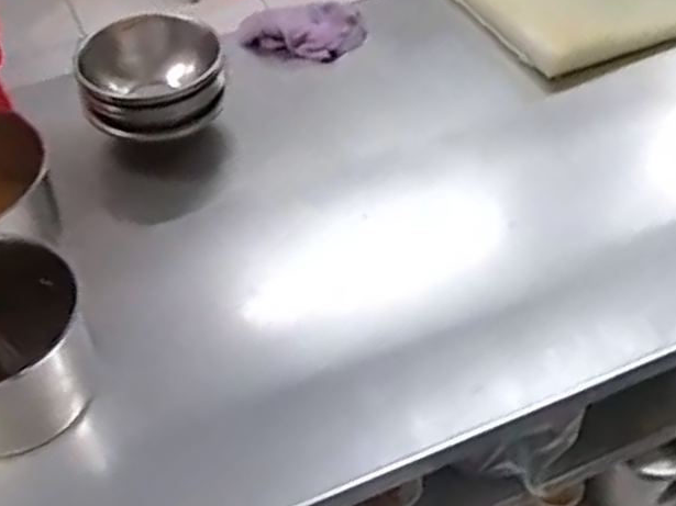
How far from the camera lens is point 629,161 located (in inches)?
42.22

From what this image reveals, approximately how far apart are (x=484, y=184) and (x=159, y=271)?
1.318ft

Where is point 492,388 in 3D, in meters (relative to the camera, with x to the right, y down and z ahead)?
(0.148, 0.129, 0.811)

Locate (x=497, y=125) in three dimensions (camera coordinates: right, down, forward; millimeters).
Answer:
(198, -158, 1054)

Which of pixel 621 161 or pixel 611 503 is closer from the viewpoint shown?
pixel 621 161

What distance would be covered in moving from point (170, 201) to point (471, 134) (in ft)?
1.227

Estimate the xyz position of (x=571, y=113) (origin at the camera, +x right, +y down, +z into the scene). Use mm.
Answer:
(298, -179, 1089)

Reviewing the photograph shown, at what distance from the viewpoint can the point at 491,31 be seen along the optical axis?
119.3cm

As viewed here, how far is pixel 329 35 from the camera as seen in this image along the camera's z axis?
1174mm

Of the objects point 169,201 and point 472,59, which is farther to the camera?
point 472,59

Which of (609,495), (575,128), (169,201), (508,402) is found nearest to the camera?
(508,402)

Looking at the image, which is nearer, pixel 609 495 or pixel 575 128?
pixel 575 128

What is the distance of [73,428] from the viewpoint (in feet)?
2.541

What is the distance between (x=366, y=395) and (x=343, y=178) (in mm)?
312

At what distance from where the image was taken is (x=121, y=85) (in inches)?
40.57

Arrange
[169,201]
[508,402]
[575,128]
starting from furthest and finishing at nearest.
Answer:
[575,128]
[169,201]
[508,402]

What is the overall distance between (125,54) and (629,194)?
0.645 m

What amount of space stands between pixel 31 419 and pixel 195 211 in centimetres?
31.6

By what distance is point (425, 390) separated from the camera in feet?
2.653

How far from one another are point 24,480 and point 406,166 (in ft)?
1.816

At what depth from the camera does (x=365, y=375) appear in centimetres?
81.9

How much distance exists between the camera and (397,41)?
45.96 inches

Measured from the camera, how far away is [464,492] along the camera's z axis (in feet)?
3.422
